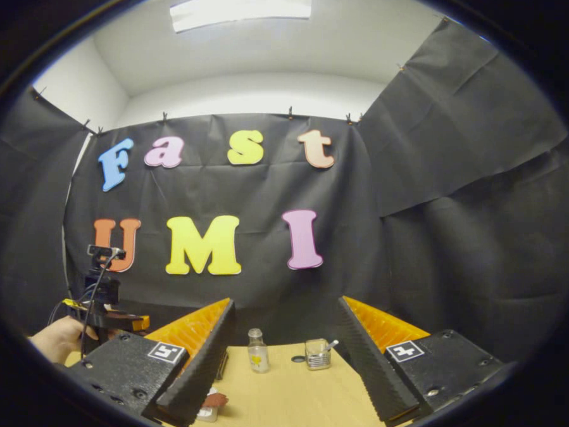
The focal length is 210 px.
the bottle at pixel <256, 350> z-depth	47 cm
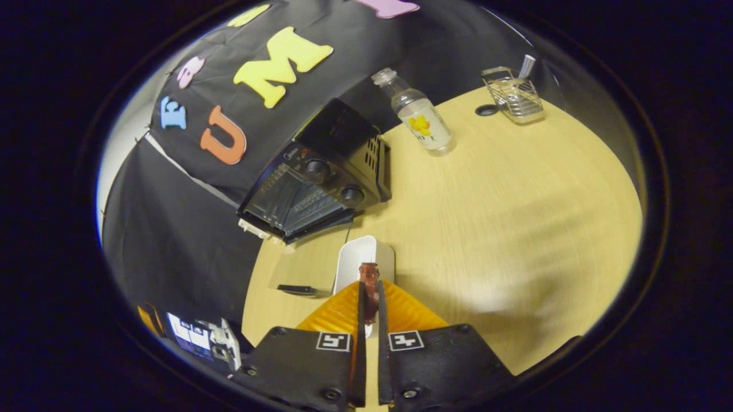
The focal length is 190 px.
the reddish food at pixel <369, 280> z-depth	13 cm
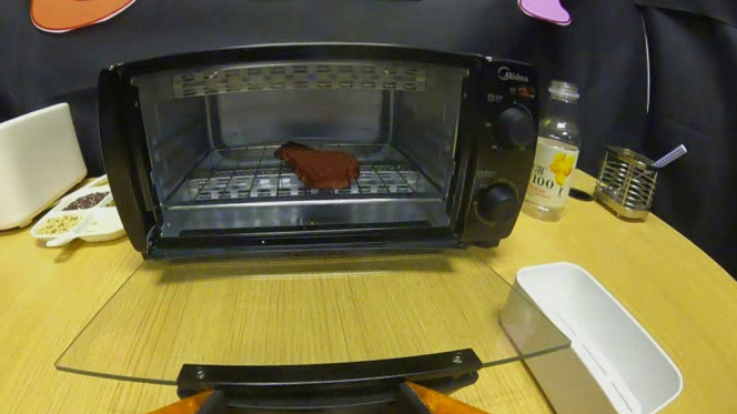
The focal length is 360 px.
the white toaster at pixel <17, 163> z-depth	27 cm
